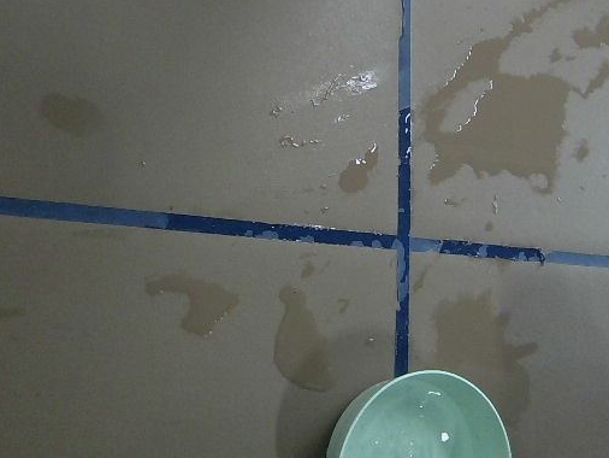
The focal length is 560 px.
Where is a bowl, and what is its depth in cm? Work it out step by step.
Position in the image: (420, 415)
Edge pixels: (343, 414), (497, 414)
Size in the image = 497 - 343 = 154 px
Real size ≈ 9.9 cm
Depth = focal length · real size / size in the image = 560 · 9.9 / 154 = 36.0 cm
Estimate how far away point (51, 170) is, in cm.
31.7
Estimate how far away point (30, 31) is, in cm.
32.7
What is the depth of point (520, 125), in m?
0.466
